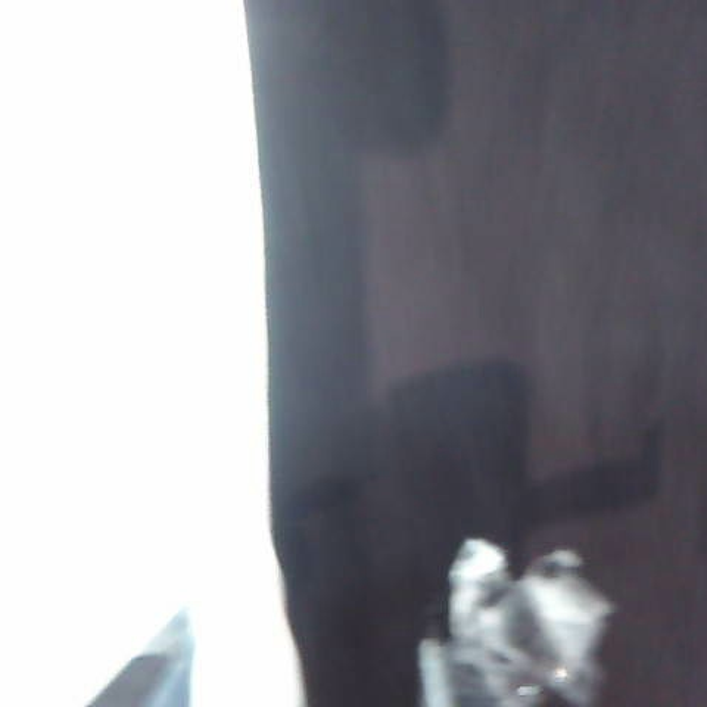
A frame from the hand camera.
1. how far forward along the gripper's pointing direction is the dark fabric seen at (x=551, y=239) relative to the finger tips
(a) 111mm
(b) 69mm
b
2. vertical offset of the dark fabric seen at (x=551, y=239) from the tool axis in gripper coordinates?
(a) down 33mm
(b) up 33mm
b
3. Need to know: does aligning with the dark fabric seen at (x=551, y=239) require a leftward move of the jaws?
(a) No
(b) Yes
a
